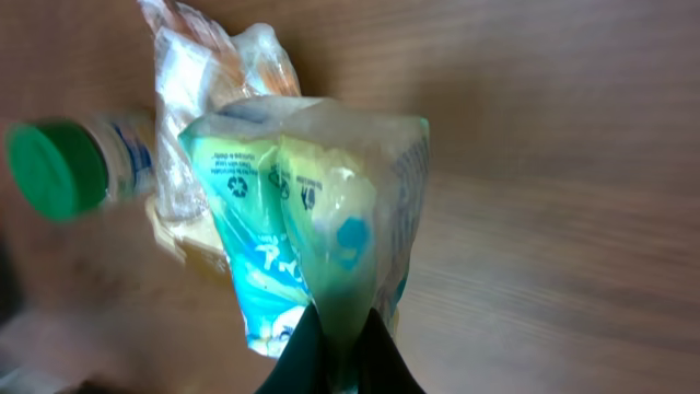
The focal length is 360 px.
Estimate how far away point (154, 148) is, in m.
0.270
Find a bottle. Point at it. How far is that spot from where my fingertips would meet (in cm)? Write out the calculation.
Where the fingertips would meet: at (346, 325), depth ≈ 9.5 cm
Bottle: at (81, 163), depth ≈ 22.4 cm
Ahead = object depth − fingertip depth = 22.4 − 9.5 = 12.9 cm
Right of the fingertips ≈ -16.9 cm
Down from the fingertips ≈ -5.5 cm
Distance = √(ahead² + right² + down²) = √(12.9² + (-16.9)² + (-5.5)²) = 22.0 cm
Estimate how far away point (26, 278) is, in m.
0.491
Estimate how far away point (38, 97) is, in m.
0.343
